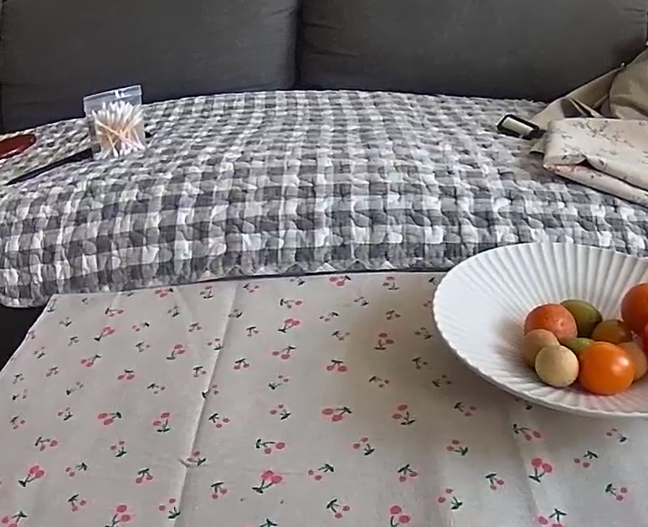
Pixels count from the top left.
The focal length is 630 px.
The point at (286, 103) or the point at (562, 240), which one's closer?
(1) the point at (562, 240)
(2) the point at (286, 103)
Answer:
(1) the point at (562, 240)
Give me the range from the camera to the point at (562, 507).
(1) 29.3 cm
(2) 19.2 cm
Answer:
(1) 29.3 cm
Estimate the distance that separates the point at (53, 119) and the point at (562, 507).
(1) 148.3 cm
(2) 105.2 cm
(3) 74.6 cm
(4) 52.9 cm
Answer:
(2) 105.2 cm
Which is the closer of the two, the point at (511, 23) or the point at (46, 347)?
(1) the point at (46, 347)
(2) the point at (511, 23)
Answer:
(1) the point at (46, 347)
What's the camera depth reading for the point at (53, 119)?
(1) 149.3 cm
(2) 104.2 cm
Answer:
(2) 104.2 cm
